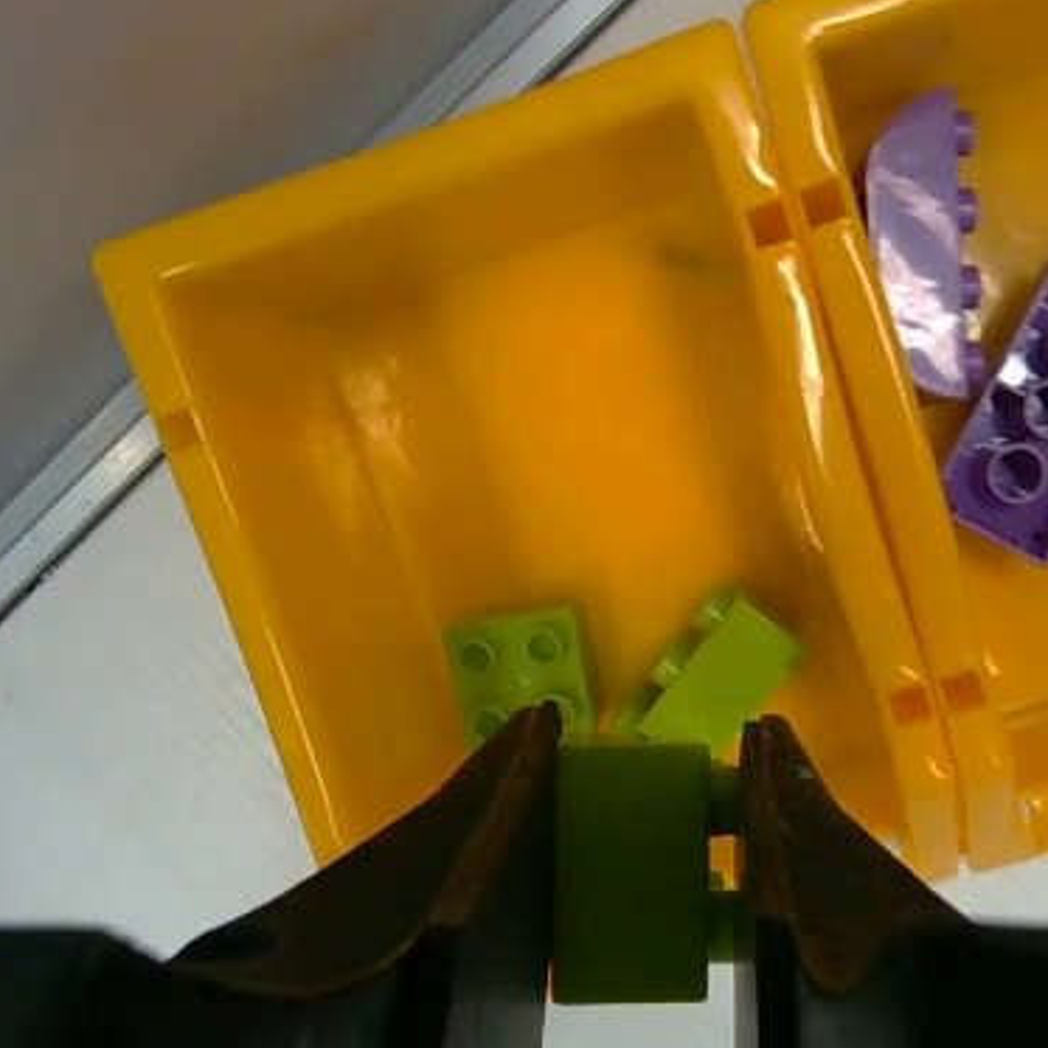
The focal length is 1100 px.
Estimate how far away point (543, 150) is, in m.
0.19
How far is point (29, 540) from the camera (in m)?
0.29
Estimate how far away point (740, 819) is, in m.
0.12
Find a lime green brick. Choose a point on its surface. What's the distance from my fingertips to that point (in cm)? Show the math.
Where the fingertips would meet: at (636, 740), depth ≈ 14.9 cm
Lime green brick: at (515, 661), depth ≈ 25.8 cm
Ahead = object depth − fingertip depth = 25.8 − 14.9 = 10.9 cm
Right of the fingertips ≈ -3.2 cm
Down from the fingertips ≈ -0.6 cm
Straight-line distance = √(ahead² + right² + down²) = √(10.9² + (-3.2)² + (-0.6)²) = 11.4 cm
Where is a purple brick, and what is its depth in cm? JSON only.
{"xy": [1040, 436], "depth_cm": 24.1}
